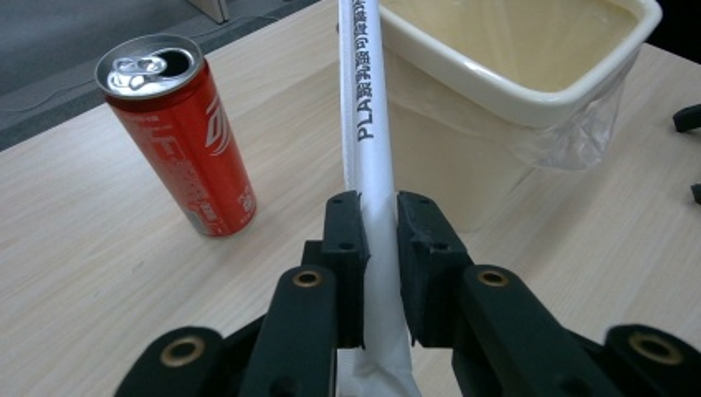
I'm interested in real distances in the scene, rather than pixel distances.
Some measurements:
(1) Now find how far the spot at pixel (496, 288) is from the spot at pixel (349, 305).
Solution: Around 3.0 centimeters
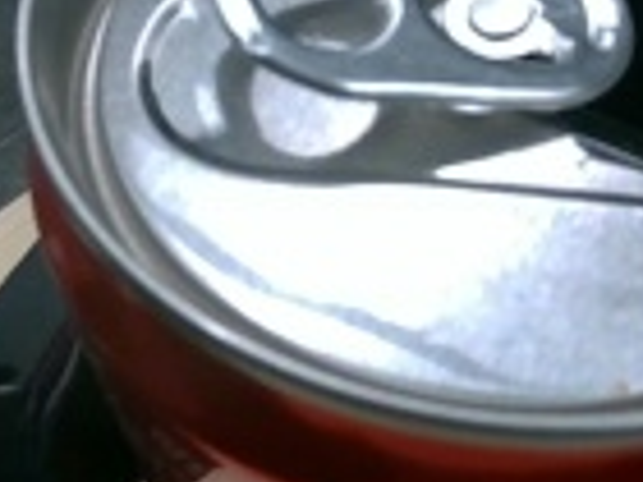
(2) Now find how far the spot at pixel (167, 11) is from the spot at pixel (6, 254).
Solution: Around 39.9 centimeters
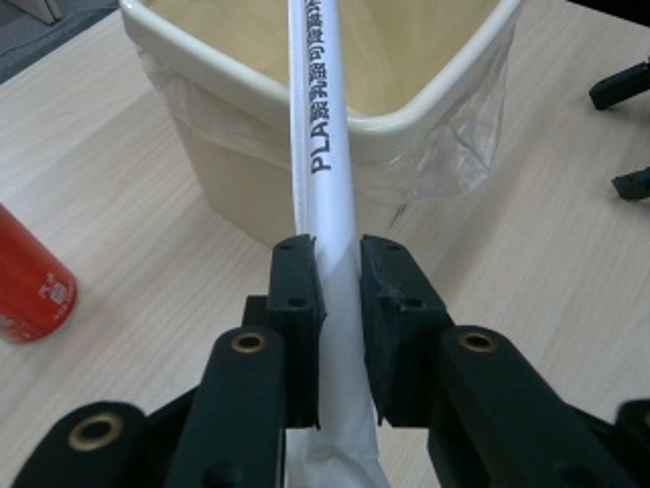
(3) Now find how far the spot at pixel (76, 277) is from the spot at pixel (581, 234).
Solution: Around 35.3 centimeters
